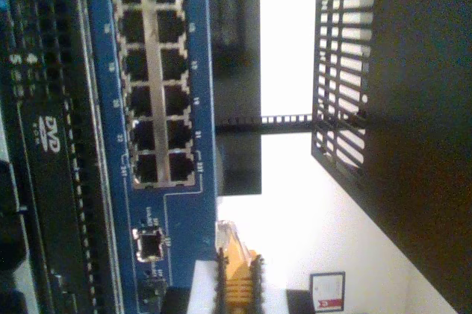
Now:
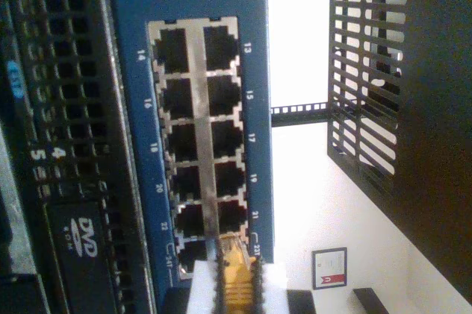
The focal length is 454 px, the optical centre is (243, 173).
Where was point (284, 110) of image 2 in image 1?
[278, 120]
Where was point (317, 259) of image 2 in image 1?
[314, 283]
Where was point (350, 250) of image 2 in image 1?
[348, 275]
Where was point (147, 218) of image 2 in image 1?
[105, 129]
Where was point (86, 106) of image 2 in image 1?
[55, 20]
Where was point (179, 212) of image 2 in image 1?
[133, 126]
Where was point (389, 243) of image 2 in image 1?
[388, 269]
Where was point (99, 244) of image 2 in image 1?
[62, 141]
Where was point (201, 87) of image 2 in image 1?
[151, 17]
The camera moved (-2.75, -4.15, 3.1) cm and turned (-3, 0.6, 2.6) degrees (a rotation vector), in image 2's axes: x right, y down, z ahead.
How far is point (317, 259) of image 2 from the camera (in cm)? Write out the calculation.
Same point in image 1: (314, 283)
Lens distortion: small
Without the rotation = (314, 283) rotated by (3, -0.6, -2.6) degrees = (313, 255)
Disparity in x = 313 - 317 = -4 px, too small to triangulate
Depth ~ 373.0 cm
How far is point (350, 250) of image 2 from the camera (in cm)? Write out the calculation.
Same point in image 1: (348, 275)
Lens distortion: small
Without the rotation = (348, 275) rotated by (3, -0.6, -2.6) degrees = (346, 245)
Disparity in y = 245 - 250 = -5 px, too small to triangulate
Depth ~ 367.7 cm
